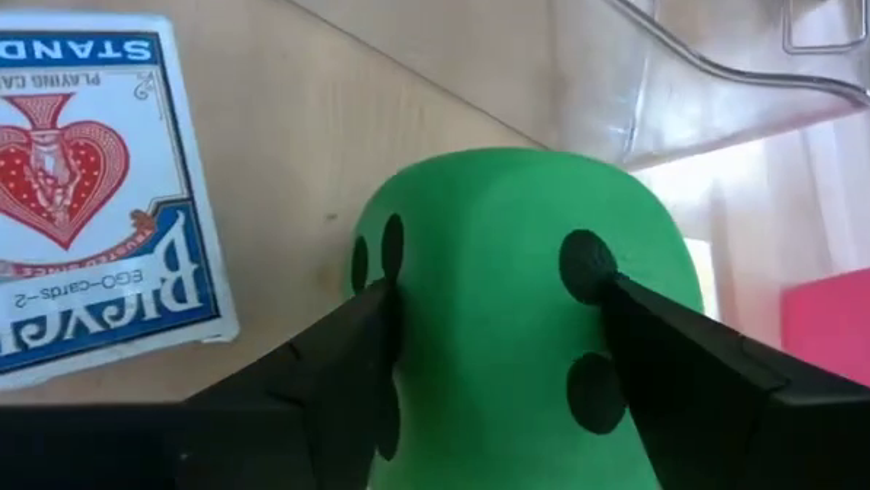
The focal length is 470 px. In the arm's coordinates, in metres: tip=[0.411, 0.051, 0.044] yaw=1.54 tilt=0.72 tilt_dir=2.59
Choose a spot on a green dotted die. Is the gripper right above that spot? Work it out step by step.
Green dotted die: pixel (490, 315)
Spot straight below the gripper: (509, 303)
Offset right in the image ≈ -0.012 m
Offset up in the image ≈ -0.003 m
Image right, in the arm's axes = (cos(yaw), sin(yaw)) = (cos(1.54), sin(1.54)) = (0.031, 1.000)
Image up, in the arm's axes = (-sin(yaw), cos(yaw)) = (-1.000, 0.031)
Move = offset right × image right + offset up × image up = -0.012 × (0.031, 1.000) + (-0.003) × (-1.000, 0.031) = (0.003, -0.012) m
New position = tip + move = (0.411, 0.051) + (0.003, -0.012) = (0.414, 0.039) m
Length of the move = √(0.003² + (-0.012)²) = 0.012 m
Lined up (within 0.02 m)? 0.012 < 0.02, so yes
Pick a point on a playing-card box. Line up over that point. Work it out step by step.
Playing-card box: pixel (88, 212)
Spot straight below the gripper: (509, 303)
Offset right in the image ≈ -0.095 m
Offset up in the image ≈ 0.022 m
Image right, in the arm's axes = (cos(yaw), sin(yaw)) = (cos(1.54), sin(1.54)) = (0.031, 1.000)
Image up, in the arm's axes = (-sin(yaw), cos(yaw)) = (-1.000, 0.031)
Move = offset right × image right + offset up × image up = -0.095 × (0.031, 1.000) + 0.022 × (-1.000, 0.031) = (-0.025, -0.094) m
New position = tip + move = (0.411, 0.051) + (-0.025, -0.094) = (0.386, -0.043) m
Length of the move = √((-0.025)² + (-0.094)²) = 0.097 m
Lined up before moving (within 0.02 m)? 0.097 ≥ 0.02, so no
